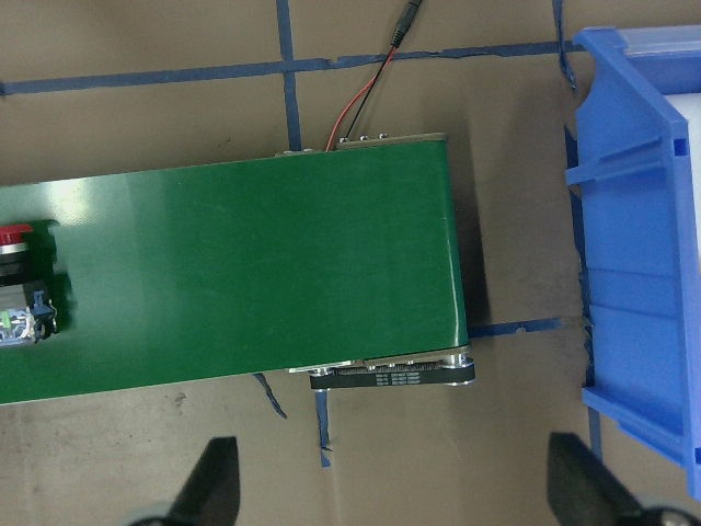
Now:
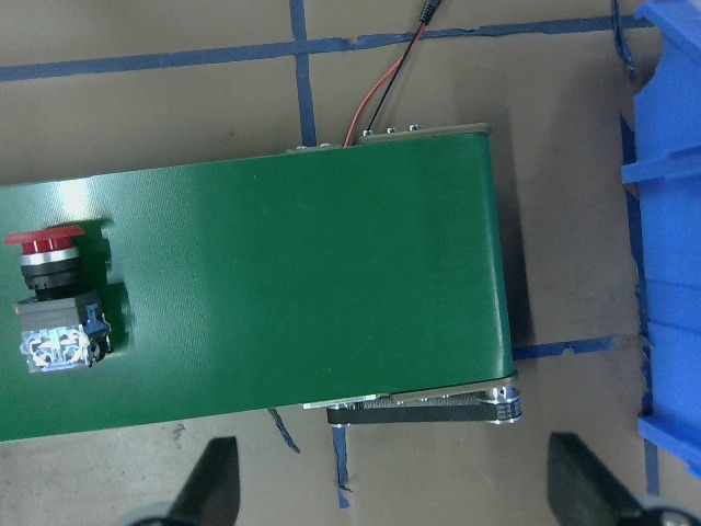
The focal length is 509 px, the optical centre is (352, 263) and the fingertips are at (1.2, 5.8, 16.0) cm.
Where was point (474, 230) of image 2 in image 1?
[433, 224]
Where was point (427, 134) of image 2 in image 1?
[394, 141]
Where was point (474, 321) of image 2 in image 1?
[432, 299]
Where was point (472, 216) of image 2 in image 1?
[431, 212]
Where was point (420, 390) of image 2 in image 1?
[387, 357]
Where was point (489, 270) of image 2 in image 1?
[446, 258]
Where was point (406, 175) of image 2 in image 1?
[373, 177]
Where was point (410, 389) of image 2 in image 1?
[375, 356]
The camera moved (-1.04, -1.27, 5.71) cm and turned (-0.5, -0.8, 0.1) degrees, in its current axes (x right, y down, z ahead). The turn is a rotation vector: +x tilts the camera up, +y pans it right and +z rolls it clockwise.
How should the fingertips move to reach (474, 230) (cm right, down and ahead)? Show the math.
In image 1: (433, 224)
Lens distortion: small
With the camera's turn undone = (433, 224) rotated by (0.5, 0.8, -0.1) degrees = (440, 219)
Shift in x = 440 − 474 = -34 px
Pixels from centre = 440 − 352 = 88 px
Depth = (focal length × move right − pixels from centre × move ahead) ÷ shift = (509 × (-1.04) − 88 × 5.71) ÷ (-34) = (-529.36 − 502.48) ÷ (-34) = -1031.84 ÷ (-34) = 30.3 cm
Right of the camera = (x − centre x) × depth ÷ focal length = (474 − 352) × 30.3 ÷ 509 = 7.3 cm
Down from the camera = (y − centre y) × depth ÷ focal length = (230 − 263) × 30.3 ÷ 509 = -2.0 cm
From the fingertips = (right, down, depth) − fingertips = (7.3, -2.0, 30.3) − (1.2, 5.8, 16.0) = (6.1, -7.8, 14.3) cm
Would closing now pinch that exact spot? no
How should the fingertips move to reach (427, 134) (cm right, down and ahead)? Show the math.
In image 1: (394, 141)
Lens distortion: small
With the camera's turn undone = (394, 141) rotated by (0.5, 0.8, -0.1) degrees = (401, 136)
Shift in x = 401 − 427 = -26 px
Pixels from centre = 401 − 352 = 49 px
Depth = (focal length × move right − pixels from centre × move ahead) ÷ shift = (509 × (-1.04) − 49 × 5.71) ÷ (-26) = (-529.36 − 279.79) ÷ (-26) = -809.15 ÷ (-26) = 31.1 cm
Right of the camera = (x − centre x) × depth ÷ focal length = (427 − 352) × 31.1 ÷ 509 = 4.6 cm
Down from the camera = (y − centre y) × depth ÷ focal length = (134 − 263) × 31.1 ÷ 509 = -7.9 cm
From the fingertips = (right, down, depth) − fingertips = (4.6, -7.9, 31.1) − (1.2, 5.8, 16.0) = (3.4, -13.7, 15.1) cm
Would closing now pinch that exact spot? no
